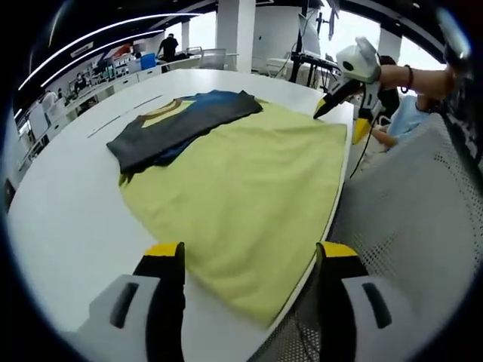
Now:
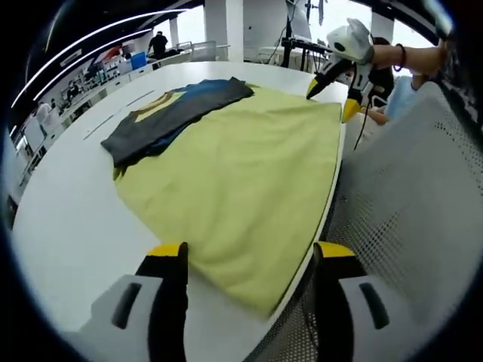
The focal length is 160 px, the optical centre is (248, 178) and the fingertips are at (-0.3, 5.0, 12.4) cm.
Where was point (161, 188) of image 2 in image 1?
[169, 200]
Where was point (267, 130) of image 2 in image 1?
[274, 149]
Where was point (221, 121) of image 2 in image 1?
[230, 136]
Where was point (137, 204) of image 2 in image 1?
[143, 213]
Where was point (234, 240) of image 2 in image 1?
[239, 256]
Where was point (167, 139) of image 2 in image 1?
[175, 150]
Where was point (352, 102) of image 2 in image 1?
[363, 122]
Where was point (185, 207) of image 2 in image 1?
[192, 220]
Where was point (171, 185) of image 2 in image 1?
[179, 198]
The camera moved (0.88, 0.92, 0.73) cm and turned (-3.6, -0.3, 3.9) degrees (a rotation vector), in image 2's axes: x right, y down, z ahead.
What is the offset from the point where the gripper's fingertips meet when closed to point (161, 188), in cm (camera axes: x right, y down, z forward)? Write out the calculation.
Match in image 1: (169, 200)
Lens distortion: too large to triangulate
Depth ~ 15.6 cm
Right of the camera ~ -9.5 cm
Down from the camera ~ 1.1 cm
Offset = (right, down, depth) - fingertips = (-9.5, 1.1, 15.6) - (-0.3, 5.0, 12.4) = (-9.2, -3.9, 3.2) cm
Is that point where the fingertips would close? no
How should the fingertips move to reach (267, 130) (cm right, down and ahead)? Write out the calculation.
Match in image 1: (274, 149)
Lens distortion: small
Without the rotation = (274, 149) rotated by (3.6, 0.3, -3.9) degrees = (273, 137)
Shift in y = 137 - 130 = 7 px, too small to triangulate
Depth ~ 22.6 cm
Right of the camera ~ 2.8 cm
Down from the camera ~ -7.1 cm
Offset = (right, down, depth) - fingertips = (2.8, -7.1, 22.6) - (-0.3, 5.0, 12.4) = (3.1, -12.1, 10.2) cm
Is that point where the fingertips would close? no
